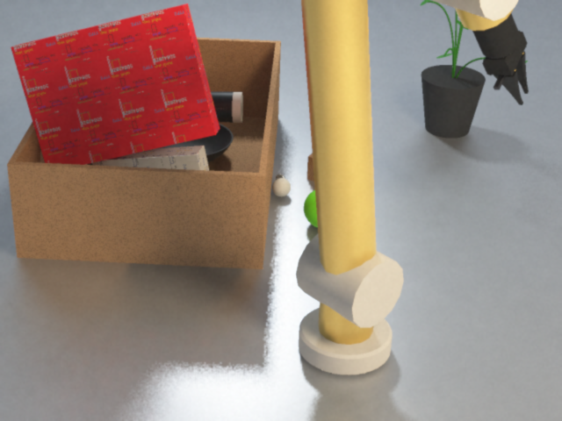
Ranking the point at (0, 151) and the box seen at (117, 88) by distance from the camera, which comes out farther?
point at (0, 151)
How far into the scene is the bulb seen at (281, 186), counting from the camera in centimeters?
191
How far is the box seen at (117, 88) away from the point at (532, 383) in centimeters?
80
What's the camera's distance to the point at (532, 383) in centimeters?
147
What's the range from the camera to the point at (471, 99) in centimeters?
212
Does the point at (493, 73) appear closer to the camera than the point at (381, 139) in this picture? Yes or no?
Yes.
